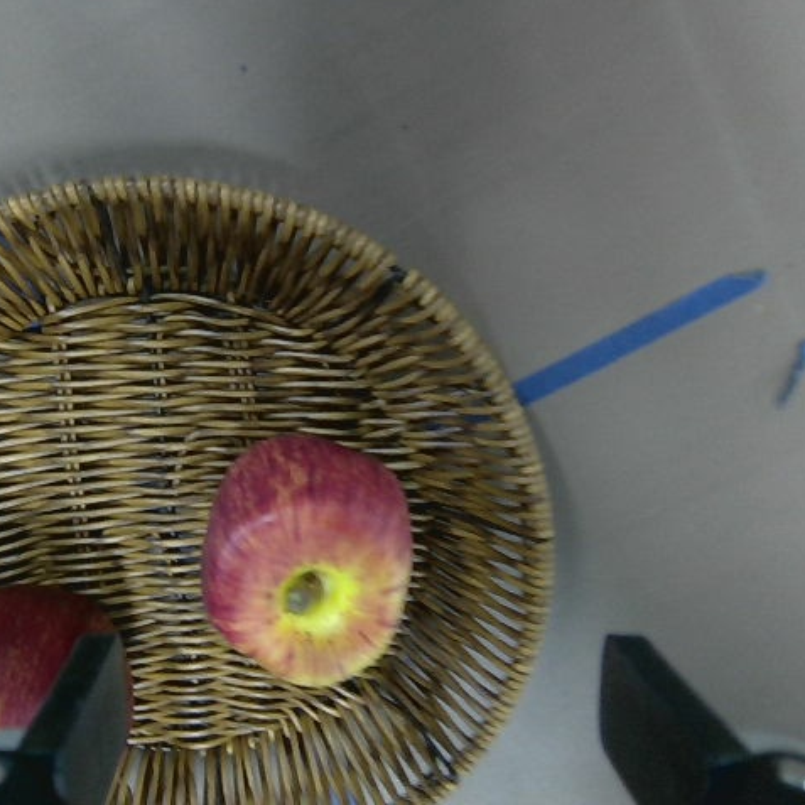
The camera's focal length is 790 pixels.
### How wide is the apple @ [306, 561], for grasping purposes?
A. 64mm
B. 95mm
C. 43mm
A.

